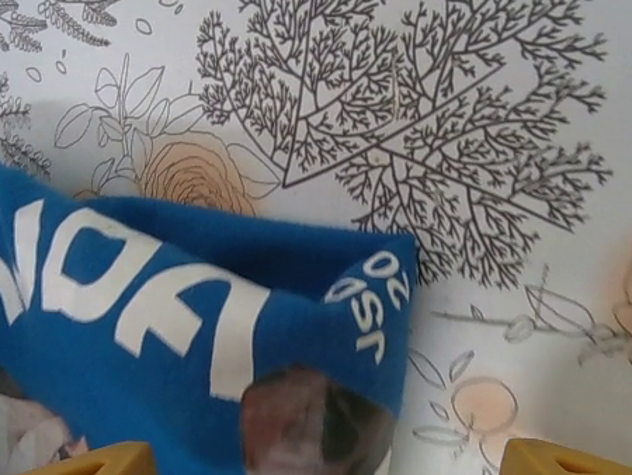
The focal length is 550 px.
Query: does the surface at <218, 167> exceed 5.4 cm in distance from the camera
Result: yes
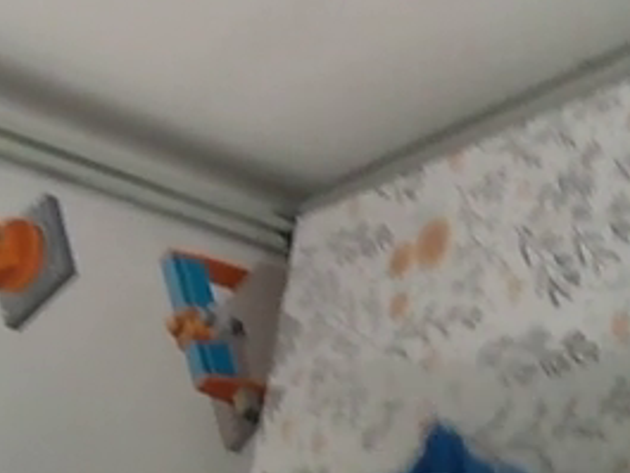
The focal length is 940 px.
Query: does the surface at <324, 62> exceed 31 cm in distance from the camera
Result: yes
